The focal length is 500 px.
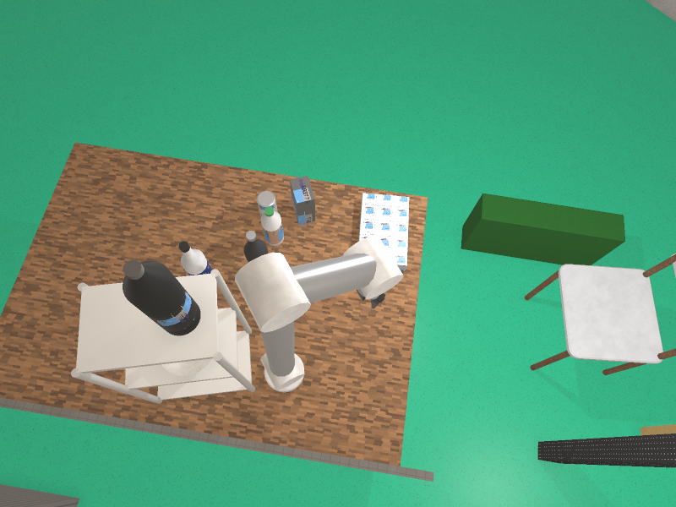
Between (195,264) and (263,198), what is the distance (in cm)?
35.2

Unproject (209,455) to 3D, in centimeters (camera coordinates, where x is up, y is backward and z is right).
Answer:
(-97.2, -239.0, -61.9)

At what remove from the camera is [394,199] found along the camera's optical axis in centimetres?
184.9

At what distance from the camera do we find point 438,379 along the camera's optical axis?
2559 mm

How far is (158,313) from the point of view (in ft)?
3.06

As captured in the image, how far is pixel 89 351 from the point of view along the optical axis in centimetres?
108.0

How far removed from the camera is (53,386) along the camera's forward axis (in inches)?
63.61

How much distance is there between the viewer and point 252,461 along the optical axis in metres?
2.39

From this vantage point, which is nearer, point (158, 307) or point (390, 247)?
point (158, 307)

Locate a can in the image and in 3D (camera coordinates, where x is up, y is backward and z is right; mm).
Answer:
(266,201), at (183, -1756, -252)

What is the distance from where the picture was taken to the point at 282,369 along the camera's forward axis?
1392 mm

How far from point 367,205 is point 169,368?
89.7 centimetres

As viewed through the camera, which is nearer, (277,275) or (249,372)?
(277,275)

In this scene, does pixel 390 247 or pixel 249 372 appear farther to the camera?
pixel 390 247

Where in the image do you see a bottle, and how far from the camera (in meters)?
(272, 226), 1.684 meters

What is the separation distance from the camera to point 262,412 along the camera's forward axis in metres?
1.61

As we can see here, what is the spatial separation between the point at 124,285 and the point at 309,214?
984mm

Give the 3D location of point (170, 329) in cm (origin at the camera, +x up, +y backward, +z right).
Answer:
(-16.1, -104.6, -35.3)

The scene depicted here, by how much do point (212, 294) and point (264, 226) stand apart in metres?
0.58
